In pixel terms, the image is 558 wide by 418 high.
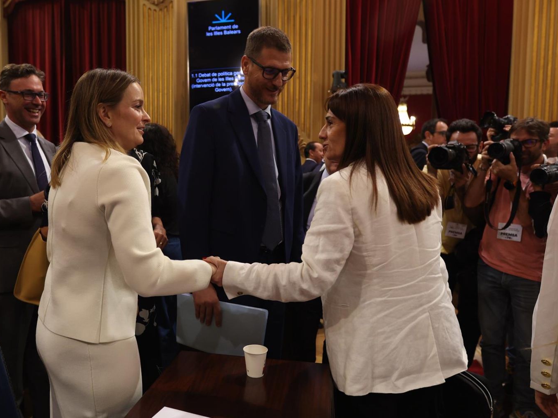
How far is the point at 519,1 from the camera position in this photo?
4.50 metres

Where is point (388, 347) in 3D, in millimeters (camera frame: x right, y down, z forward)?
(281, 356, 1255)

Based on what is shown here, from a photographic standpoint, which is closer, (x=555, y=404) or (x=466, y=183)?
(x=555, y=404)

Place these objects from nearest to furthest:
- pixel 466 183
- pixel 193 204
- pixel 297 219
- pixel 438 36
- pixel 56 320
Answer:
pixel 56 320
pixel 193 204
pixel 297 219
pixel 466 183
pixel 438 36

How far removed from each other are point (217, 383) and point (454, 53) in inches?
179

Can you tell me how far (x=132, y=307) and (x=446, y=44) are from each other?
14.8ft

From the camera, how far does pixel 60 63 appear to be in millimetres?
5641

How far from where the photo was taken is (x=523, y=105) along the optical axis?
4.54m

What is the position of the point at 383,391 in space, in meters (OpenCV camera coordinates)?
(0.27, 0.47, 1.25)

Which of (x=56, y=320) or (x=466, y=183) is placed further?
(x=466, y=183)

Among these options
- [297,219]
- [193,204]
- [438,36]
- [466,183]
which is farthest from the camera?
[438,36]

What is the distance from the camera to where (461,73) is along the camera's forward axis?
4.83 meters

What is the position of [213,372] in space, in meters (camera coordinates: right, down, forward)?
(-0.17, 0.43, 1.25)

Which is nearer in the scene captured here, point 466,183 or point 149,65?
point 466,183

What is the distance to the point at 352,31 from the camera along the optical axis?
4.89 meters

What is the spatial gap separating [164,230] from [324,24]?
11.5ft

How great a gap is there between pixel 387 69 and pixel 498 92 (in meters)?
1.06

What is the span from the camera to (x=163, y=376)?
1.21 meters

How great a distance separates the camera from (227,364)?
1.30 metres

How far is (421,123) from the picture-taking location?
32.5 feet

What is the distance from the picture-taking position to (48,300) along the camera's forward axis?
47.4 inches

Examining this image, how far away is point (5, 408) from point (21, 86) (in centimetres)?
144

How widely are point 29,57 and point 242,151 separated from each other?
514 cm
